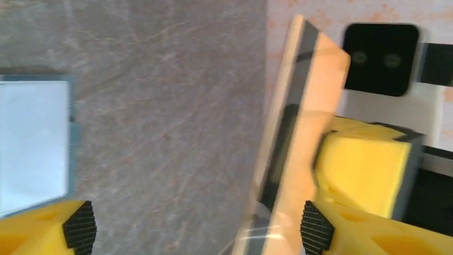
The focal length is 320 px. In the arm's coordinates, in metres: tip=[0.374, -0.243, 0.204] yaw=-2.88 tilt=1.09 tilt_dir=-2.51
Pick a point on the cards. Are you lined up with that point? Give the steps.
Cards: pixel (305, 121)
Going straight down, the gripper lands: left of the image
Offset right in the image: about 0.030 m
Offset up in the image: about 0.025 m
Image right, in the arm's axes = (cos(yaw), sin(yaw)) = (cos(-2.88), sin(-2.88)) = (-0.966, -0.259)
Image up, in the arm's axes = (-sin(yaw), cos(yaw)) = (0.259, -0.966)
Move = offset right * image right + offset up * image up = 0.030 * (-0.966, -0.259) + 0.025 * (0.259, -0.966) = (-0.023, -0.032) m
New position = tip + move = (0.374, -0.243) + (-0.023, -0.032) = (0.351, -0.275) m
Length of the move = sqrt((-0.023)^2 + (-0.032)^2) = 0.039 m
Lined up (within 0.02 m)? 0.039 >= 0.02, so no
